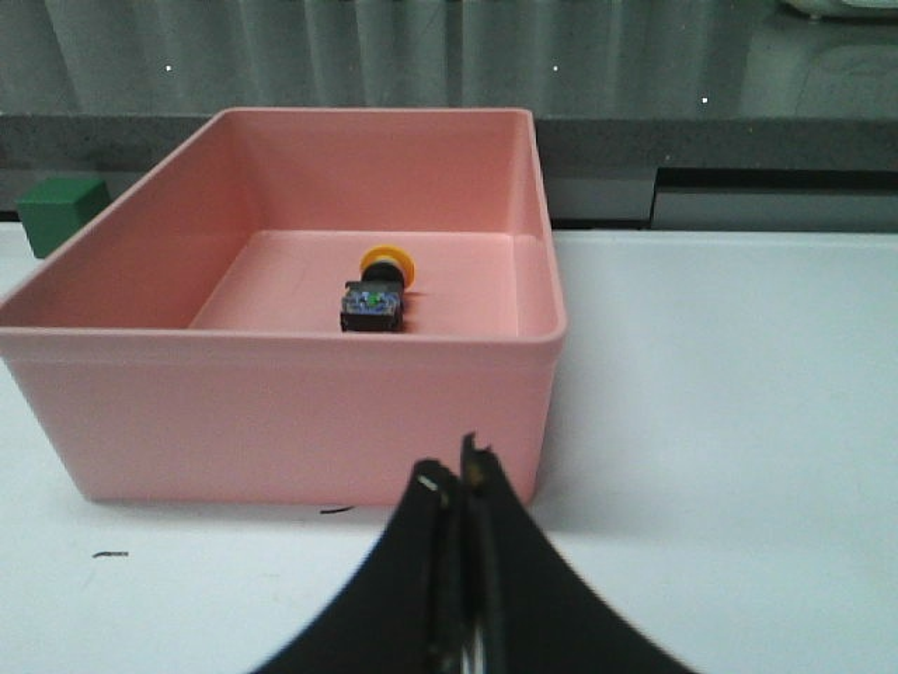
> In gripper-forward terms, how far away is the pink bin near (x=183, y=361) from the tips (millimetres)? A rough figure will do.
157 mm.
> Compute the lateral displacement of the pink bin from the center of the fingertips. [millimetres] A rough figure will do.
Left: 109 mm.
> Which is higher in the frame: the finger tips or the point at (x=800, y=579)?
The finger tips.
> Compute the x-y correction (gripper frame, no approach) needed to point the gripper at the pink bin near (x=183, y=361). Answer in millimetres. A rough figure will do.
Left: 109 mm, down: 42 mm.
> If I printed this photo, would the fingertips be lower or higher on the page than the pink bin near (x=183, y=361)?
Lower.
